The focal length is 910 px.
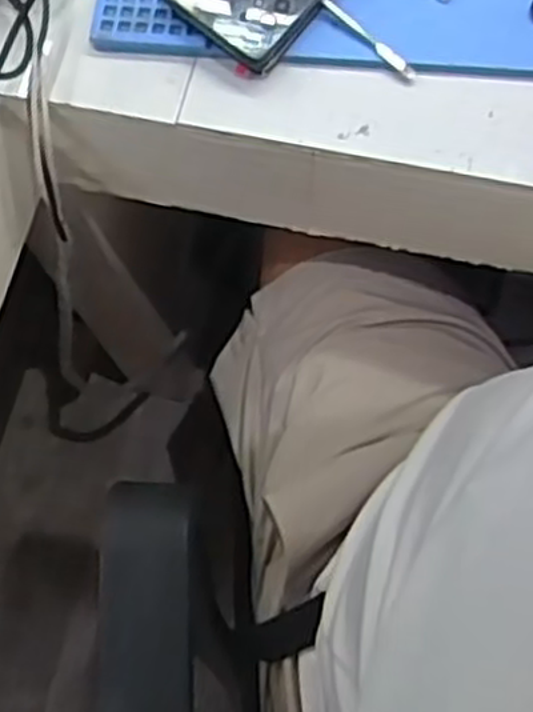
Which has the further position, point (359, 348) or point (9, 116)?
point (359, 348)

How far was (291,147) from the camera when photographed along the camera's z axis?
51.0 centimetres

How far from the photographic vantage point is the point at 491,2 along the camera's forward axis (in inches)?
20.34

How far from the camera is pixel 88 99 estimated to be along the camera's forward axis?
1.688 ft

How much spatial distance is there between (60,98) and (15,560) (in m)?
0.83

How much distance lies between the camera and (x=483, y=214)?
0.53 m

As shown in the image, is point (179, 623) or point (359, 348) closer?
point (179, 623)

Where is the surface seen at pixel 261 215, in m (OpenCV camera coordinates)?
(-0.003, -0.095, 0.604)

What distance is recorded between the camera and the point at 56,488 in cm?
123.1

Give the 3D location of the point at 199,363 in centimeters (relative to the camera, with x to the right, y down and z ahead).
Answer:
(-9.1, 0.7, 124.1)

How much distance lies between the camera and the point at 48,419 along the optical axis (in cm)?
124.0

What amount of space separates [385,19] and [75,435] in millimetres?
847

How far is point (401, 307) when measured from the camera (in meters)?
0.65

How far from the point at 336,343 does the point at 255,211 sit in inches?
4.20

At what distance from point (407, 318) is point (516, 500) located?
0.36 meters

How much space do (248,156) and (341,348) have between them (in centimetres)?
15.9

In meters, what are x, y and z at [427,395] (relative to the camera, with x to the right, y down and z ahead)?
(0.109, 0.025, 0.623)

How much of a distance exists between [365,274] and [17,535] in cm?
74.8

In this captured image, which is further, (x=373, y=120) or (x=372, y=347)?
(x=372, y=347)

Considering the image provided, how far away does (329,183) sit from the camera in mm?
537

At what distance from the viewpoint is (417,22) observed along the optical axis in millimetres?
518
